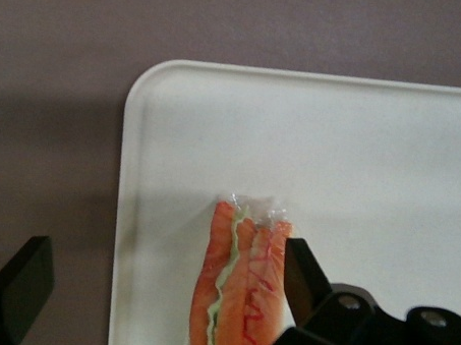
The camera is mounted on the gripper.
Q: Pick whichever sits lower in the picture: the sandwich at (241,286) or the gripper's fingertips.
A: In the picture, the sandwich at (241,286) appears lower than the gripper's fingertips.
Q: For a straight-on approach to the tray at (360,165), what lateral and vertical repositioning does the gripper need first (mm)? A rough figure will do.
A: Slide 118 mm right and 5 mm up.
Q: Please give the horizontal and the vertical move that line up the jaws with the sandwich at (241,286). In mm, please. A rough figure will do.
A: Shift it 33 mm right and 41 mm down.
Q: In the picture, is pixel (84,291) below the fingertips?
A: Yes.
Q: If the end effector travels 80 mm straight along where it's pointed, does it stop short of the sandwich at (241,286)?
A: No.
